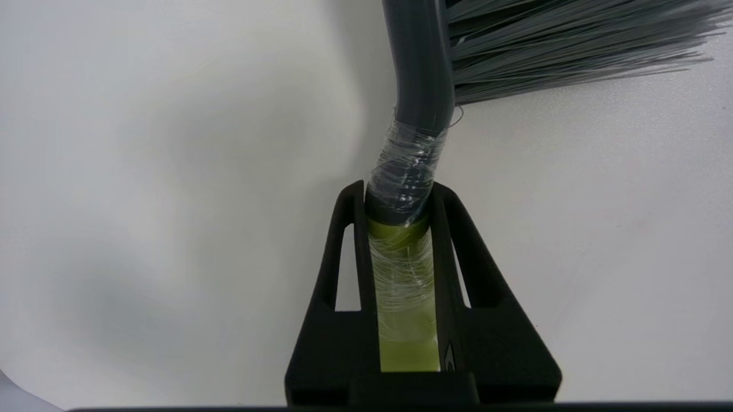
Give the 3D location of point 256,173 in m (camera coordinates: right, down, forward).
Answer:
(-0.050, -0.016, 0.159)

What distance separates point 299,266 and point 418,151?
93 millimetres

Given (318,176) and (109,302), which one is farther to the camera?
(109,302)

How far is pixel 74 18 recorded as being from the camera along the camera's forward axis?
15.0 centimetres

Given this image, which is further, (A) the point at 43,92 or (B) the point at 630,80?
(A) the point at 43,92

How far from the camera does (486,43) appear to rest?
10.1 centimetres

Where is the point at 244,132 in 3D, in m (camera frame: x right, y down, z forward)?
(-0.053, -0.033, 0.152)

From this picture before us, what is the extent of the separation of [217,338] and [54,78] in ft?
0.489

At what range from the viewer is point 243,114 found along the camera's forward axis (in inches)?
5.88

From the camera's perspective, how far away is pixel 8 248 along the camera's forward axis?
0.722 ft

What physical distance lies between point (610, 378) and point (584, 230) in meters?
0.073

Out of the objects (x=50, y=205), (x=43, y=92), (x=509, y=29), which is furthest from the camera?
(x=50, y=205)

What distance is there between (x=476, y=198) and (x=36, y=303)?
279 mm

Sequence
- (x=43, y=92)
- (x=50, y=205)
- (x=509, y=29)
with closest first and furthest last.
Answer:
(x=509, y=29) < (x=43, y=92) < (x=50, y=205)

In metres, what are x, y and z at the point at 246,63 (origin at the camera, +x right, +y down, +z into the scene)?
(-0.048, -0.056, 0.141)

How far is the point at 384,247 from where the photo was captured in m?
0.114

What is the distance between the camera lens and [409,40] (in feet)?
0.311

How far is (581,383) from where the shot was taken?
0.161 meters

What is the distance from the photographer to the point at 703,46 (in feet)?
0.343

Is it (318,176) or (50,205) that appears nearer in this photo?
(318,176)

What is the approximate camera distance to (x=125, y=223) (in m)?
0.189

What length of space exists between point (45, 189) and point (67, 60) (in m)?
0.075

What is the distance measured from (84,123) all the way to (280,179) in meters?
0.099
